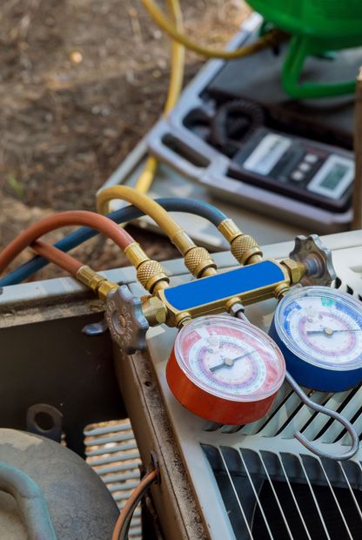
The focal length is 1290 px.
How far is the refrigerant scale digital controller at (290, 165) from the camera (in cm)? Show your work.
Endpoints: (232, 158), (351, 194)
Real span ≈ 14.5 cm
Span in pixels = √((351 - 232)² + (194 - 158)²) = 124 px
Depth = focal length · real span / span in pixels = 1290 · 14.5 / 124 = 150.8 cm
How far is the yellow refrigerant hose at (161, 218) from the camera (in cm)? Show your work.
Endpoints: (100, 190), (216, 268)
Real span ≈ 9.5 cm
Span in pixels = √((216 - 100)² + (268 - 190)²) = 140 px
Depth = focal length · real span / span in pixels = 1290 · 9.5 / 140 = 87.5 cm
